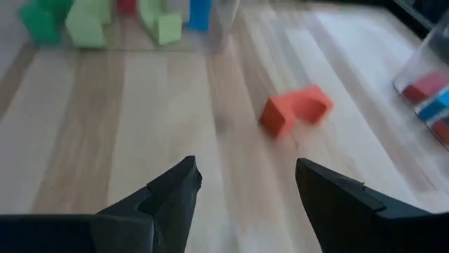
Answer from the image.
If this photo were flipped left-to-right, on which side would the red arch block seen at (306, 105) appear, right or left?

left

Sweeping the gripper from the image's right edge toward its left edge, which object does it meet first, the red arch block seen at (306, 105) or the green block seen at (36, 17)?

the red arch block

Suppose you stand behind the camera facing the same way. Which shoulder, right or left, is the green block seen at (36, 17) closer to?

left

